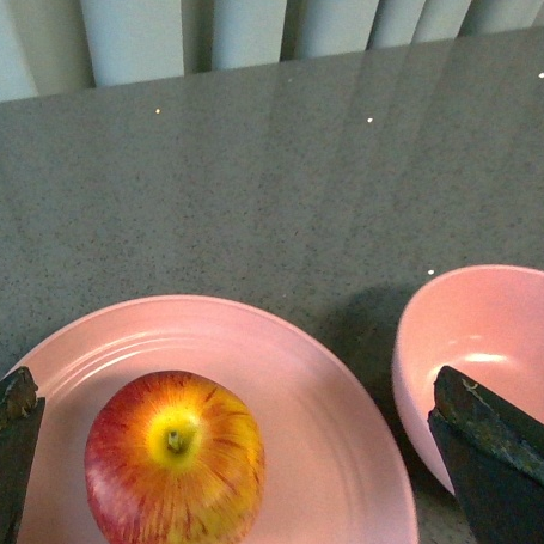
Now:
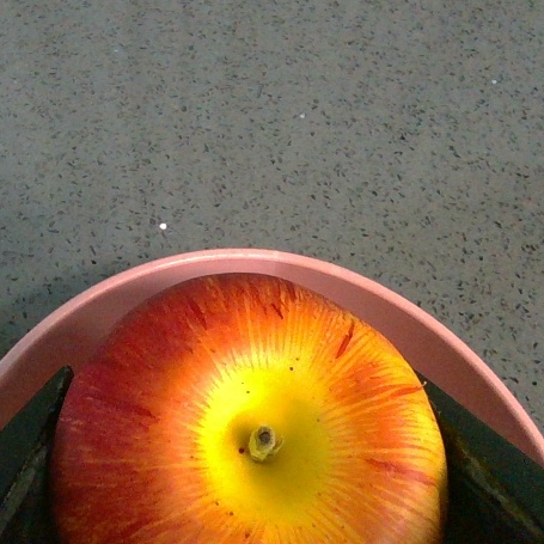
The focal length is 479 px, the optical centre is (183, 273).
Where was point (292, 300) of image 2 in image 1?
moved
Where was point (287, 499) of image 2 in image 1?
moved
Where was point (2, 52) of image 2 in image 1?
[317, 168]
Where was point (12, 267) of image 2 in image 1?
[345, 279]
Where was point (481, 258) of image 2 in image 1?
out of view
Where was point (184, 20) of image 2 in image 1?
[425, 165]
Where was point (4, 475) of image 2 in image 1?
on the gripper
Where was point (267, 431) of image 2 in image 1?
moved
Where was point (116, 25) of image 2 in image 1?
[383, 163]
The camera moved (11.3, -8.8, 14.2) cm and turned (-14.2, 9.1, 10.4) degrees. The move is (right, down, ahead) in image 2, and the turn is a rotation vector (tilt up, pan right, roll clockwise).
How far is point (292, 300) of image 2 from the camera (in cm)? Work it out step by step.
In image 1: it moved, so can't triangulate
Depth by eye ≈ 8.2 cm
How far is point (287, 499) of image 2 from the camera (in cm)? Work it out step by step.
In image 1: it moved, so can't triangulate
Depth by eye ≈ 6.8 cm
